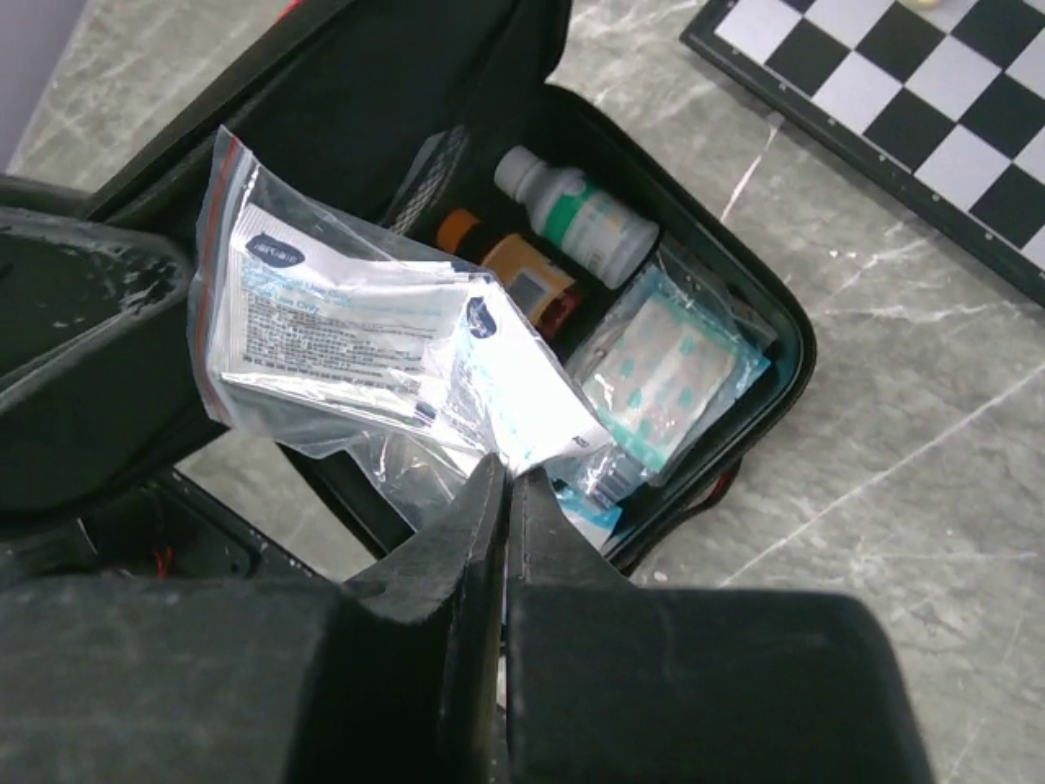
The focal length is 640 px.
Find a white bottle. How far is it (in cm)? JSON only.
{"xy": [575, 213], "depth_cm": 36.9}
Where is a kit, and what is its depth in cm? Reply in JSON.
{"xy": [409, 115], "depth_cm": 17.8}
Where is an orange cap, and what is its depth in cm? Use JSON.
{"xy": [459, 221], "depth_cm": 39.7}
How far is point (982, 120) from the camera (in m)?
0.354
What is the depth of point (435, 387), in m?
0.149
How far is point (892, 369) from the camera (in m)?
0.383
